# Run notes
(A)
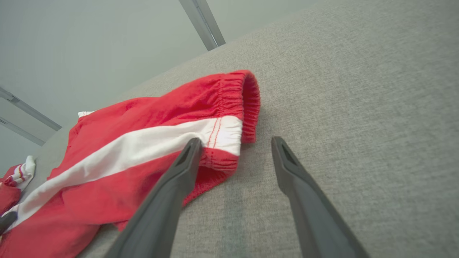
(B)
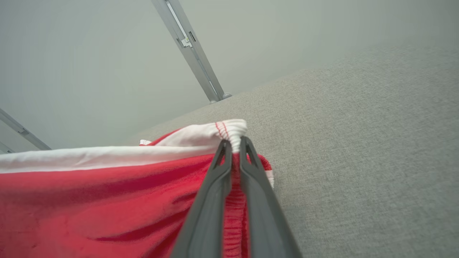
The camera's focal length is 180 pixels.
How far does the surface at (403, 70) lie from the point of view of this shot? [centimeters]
23.5
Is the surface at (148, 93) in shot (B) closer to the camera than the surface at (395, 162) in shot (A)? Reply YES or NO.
NO
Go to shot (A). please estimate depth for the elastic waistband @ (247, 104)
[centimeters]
13.0
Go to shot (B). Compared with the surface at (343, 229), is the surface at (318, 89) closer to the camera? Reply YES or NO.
NO
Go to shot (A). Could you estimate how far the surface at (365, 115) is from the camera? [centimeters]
11.2
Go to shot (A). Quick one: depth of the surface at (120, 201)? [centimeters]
12.5
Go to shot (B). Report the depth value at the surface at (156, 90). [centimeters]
72.8
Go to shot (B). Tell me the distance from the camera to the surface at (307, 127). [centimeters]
22.3
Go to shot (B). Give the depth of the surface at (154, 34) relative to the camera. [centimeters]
60.3
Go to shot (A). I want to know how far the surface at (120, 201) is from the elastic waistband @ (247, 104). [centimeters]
11.5
